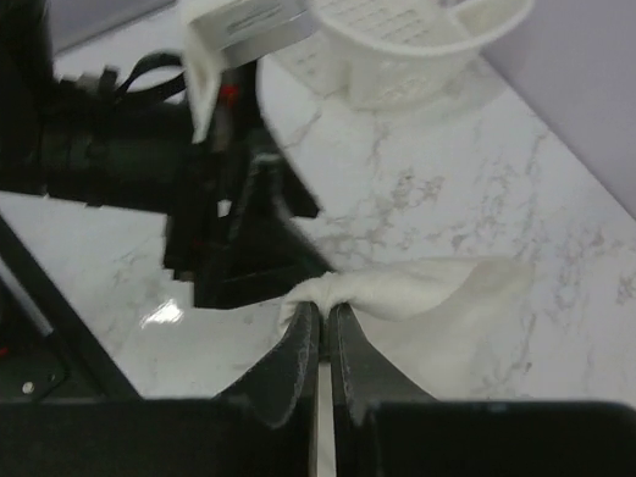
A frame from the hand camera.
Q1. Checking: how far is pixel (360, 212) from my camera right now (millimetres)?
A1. Depth: 639 mm.

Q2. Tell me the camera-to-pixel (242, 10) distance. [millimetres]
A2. Around 175 mm.

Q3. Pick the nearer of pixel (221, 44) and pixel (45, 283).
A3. Pixel (221, 44) is nearer the lens.

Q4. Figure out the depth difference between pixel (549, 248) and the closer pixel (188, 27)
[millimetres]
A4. Roughly 511 mm farther from the camera.

